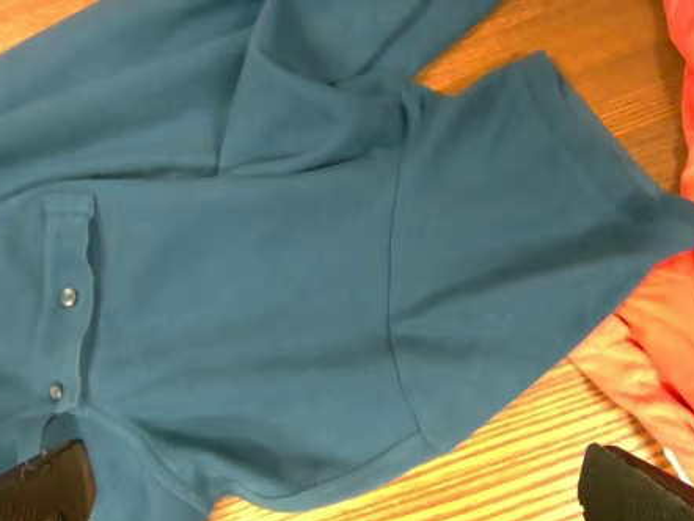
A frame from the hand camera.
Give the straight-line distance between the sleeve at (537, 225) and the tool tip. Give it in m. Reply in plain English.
Roughly 0.254 m.
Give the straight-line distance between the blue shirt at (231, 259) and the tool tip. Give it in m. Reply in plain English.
Roughly 0.240 m.
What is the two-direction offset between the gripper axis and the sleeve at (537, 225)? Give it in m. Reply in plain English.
It's 0.115 m right and 0.026 m down in the gripper's frame.
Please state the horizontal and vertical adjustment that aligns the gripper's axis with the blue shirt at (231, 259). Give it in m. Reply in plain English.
It's 0.074 m left and 0.049 m down.
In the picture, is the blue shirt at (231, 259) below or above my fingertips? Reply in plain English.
In the picture, the blue shirt at (231, 259) is above the fingertips.
